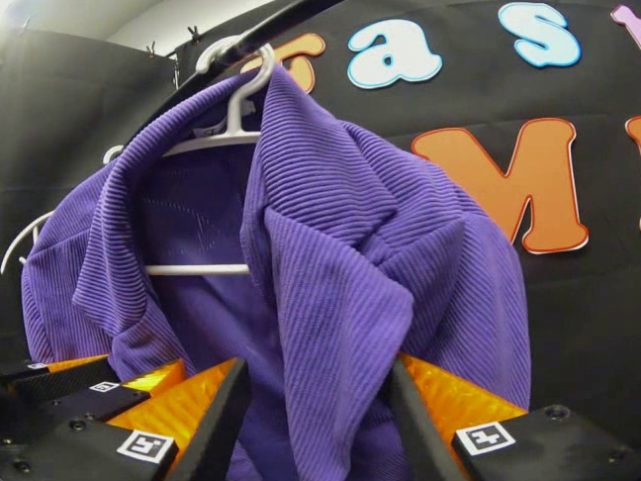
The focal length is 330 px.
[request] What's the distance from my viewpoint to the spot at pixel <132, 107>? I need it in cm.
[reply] 89.5 cm.
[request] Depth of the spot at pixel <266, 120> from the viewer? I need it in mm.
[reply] 202 mm.
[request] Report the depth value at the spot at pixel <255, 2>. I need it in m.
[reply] 0.992 m.
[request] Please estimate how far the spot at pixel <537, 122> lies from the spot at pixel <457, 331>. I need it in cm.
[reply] 64.5 cm.
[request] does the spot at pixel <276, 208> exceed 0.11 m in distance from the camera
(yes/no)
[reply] Yes.
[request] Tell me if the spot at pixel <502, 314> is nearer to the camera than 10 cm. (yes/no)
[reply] No.
